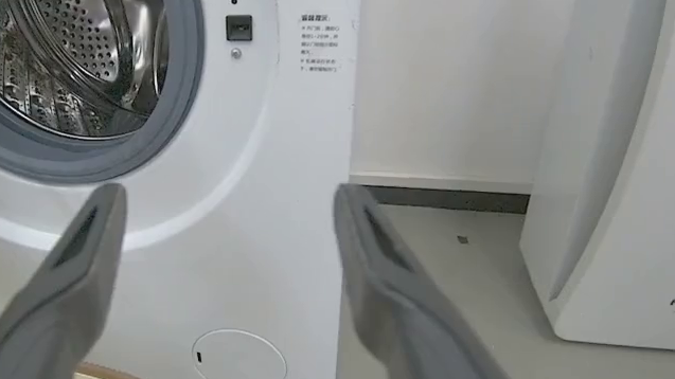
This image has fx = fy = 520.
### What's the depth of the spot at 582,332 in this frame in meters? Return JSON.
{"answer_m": 0.789}

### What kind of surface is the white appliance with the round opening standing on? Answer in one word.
Floor

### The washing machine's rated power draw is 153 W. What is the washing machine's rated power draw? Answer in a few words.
153 W

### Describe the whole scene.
A white front-loading washing machine with an open round doorway and a shiny metal drum fills the left side of the view. To its right are a pale floor, a white wall with a dark strip along its base, and another white object with a curved edge. Two grey gripper fingers reach in from the bottom of the photo.

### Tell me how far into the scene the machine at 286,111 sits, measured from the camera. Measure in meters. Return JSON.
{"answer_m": 0.446}

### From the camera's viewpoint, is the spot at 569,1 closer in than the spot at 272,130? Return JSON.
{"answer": false}

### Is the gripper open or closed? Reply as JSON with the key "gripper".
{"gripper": "open"}

